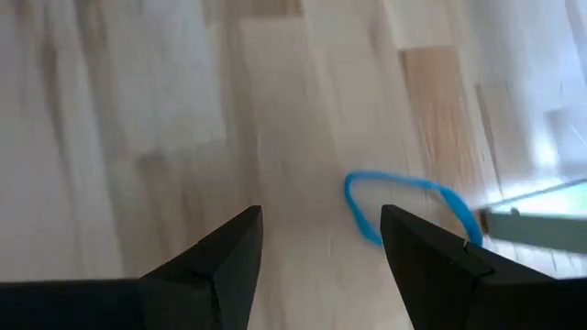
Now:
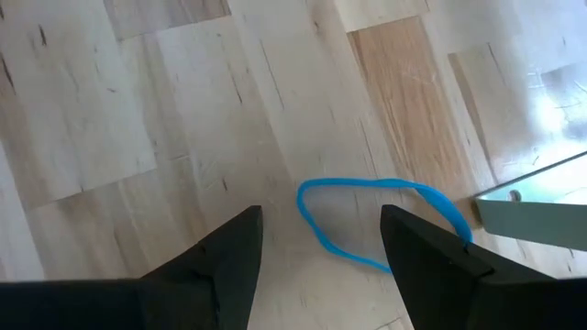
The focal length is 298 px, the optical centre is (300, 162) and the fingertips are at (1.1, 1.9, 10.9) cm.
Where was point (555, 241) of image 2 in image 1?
[552, 247]
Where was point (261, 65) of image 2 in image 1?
[324, 65]
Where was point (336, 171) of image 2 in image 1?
[377, 168]
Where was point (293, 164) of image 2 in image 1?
[343, 156]
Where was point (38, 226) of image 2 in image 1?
[114, 180]
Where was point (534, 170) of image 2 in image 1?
[532, 191]
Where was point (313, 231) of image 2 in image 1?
[354, 217]
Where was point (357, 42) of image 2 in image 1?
[404, 61]
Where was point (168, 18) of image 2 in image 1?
[251, 10]
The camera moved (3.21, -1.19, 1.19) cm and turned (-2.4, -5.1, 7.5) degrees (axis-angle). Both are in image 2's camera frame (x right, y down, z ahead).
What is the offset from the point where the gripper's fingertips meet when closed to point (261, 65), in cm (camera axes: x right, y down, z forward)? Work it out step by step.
In image 1: (324, 65)
Lens distortion: small
Without the rotation = (324, 65) rotated by (2.4, 5.1, -7.5) degrees = (337, 46)
Disparity in x = 337 - 261 = 76 px
Pixels from centre = 337 - 300 = 37 px
Depth = (focal length * move right - pixels from centre * move ahead) / disparity = (298 * 3.21 - 37 * 1.19) / 76 = (956.58 - 44.03) / 76 = 912.55 / 76 = 12.0 cm
Right of the camera = (x - centre x) * depth / focal length = (261 - 300) * 12.0 / 298 = -1.6 cm
Down from the camera = (y - centre y) * depth / focal length = (65 - 162) * 12.0 / 298 = -3.9 cm
Offset = (right, down, depth) - fingertips = (-1.6, -3.9, 12.0) - (1.1, 1.9, 10.9) = (-2.7, -5.8, 1.1) cm
If I closed now, would that point be between the fingertips? no
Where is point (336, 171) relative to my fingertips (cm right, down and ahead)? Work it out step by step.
In image 1: (377, 168)
Lens distortion: small
Without the rotation = (377, 168) rotated by (2.4, 5.1, -7.5) degrees = (405, 143)
Disparity in x = 405 - 336 = 69 px
Pixels from centre = 405 - 300 = 105 px
Depth = (focal length * move right - pixels from centre * move ahead) / disparity = (298 * 3.21 - 105 * 1.19) / 69 = (956.58 - 124.95) / 69 = 831.63 / 69 = 12.1 cm
Right of the camera = (x - centre x) * depth / focal length = (336 - 300) * 12.1 / 298 = 1.5 cm
Down from the camera = (y - centre y) * depth / focal length = (171 - 162) * 12.1 / 298 = 0.4 cm
Offset = (right, down, depth) - fingertips = (1.5, 0.4, 12.1) - (1.1, 1.9, 10.9) = (0.4, -1.5, 1.2) cm
If I closed now, would that point be between the fingertips? no
